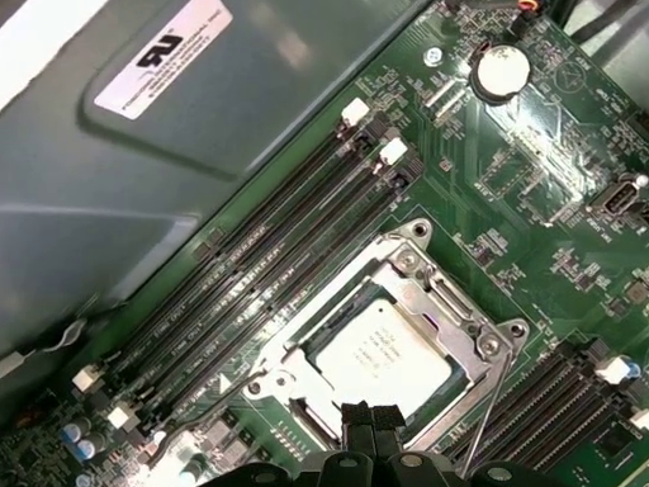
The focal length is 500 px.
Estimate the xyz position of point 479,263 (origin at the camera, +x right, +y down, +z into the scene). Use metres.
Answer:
(0.062, 0.008, 0.199)

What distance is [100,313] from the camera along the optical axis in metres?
0.210

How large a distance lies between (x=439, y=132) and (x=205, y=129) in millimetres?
100

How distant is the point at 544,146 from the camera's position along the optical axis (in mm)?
195

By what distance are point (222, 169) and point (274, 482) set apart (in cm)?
10.7

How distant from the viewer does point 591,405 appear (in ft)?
0.630

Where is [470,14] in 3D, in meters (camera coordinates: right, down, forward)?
(0.059, -0.092, 0.196)

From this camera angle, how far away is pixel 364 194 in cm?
20.1

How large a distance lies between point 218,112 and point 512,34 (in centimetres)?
12.8

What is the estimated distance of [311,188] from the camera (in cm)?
20.2

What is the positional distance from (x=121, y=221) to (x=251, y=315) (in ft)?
0.246

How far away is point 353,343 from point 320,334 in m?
0.014

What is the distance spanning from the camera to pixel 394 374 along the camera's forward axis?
0.642 ft

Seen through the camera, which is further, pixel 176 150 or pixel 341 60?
pixel 341 60

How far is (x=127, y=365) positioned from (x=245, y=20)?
15.7 centimetres

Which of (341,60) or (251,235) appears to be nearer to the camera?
(341,60)

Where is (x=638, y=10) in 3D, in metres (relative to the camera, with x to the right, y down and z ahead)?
(0.133, -0.099, 0.204)

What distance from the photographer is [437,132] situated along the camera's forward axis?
0.652ft

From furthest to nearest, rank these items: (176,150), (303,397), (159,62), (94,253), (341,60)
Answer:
(303,397), (341,60), (94,253), (176,150), (159,62)

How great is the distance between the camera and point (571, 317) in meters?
0.196

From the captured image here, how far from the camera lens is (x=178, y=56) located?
0.325 feet

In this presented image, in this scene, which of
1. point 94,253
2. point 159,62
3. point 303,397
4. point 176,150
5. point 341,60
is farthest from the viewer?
point 303,397

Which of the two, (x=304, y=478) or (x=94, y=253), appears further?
(x=94, y=253)
